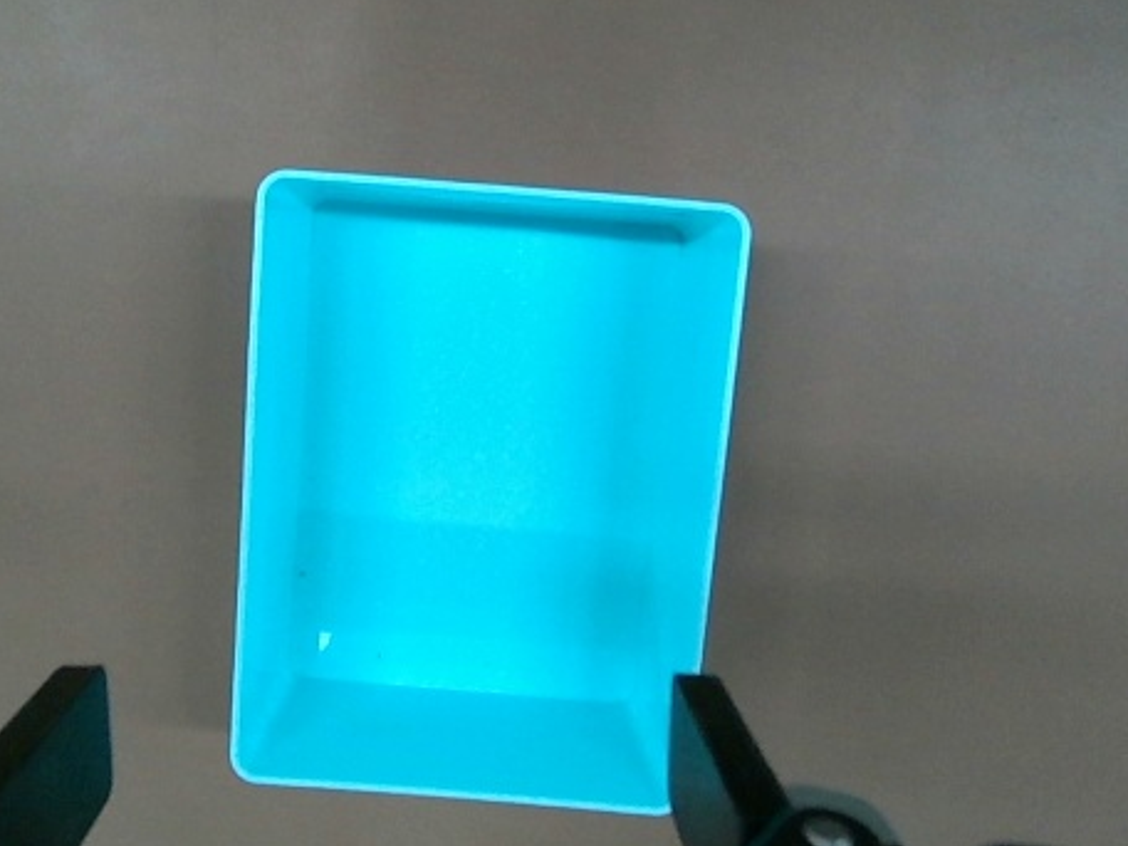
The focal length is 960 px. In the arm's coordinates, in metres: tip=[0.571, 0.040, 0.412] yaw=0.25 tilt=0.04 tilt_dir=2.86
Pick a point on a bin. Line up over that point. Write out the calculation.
Bin: at (493, 491)
Spot straight below the gripper: (461, 377)
Gap right in the picture ≈ 0.019 m
Gap up in the picture ≈ -0.071 m
Picture right, in the arm's axes = (cos(yaw), sin(yaw)) = (cos(0.25), sin(0.25)) = (0.969, 0.247)
Picture up, in the arm's axes = (-sin(yaw), cos(yaw)) = (-0.247, 0.969)
Move = gap right · picture right + gap up · picture up = 0.019 · (0.969, 0.247) + (-0.071) · (-0.247, 0.969) = (0.036, -0.064) m
Goal = tip + move = (0.571, 0.040) + (0.036, -0.064) = (0.607, -0.024) m
Distance to move = √(0.036² + (-0.064)²) = 0.073 m
Lined up already (within 0.02 m)? 0.073 ≥ 0.02, so no
